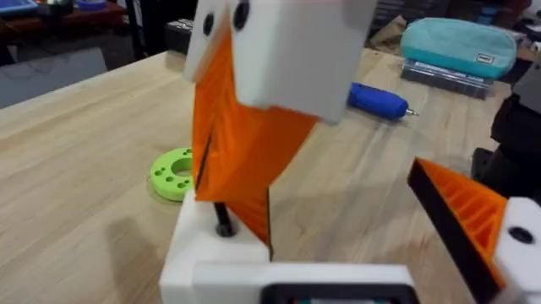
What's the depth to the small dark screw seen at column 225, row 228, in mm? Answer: Estimated at 154 millimeters.
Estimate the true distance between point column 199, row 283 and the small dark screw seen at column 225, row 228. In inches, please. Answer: Around 1.5 inches, point to point.
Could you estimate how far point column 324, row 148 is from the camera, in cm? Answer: It's 49.6 centimeters away.
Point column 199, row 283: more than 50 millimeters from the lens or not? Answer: yes
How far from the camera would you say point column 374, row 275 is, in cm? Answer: Close to 12.2 centimeters.
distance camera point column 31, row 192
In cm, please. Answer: It's 37.4 centimeters away.
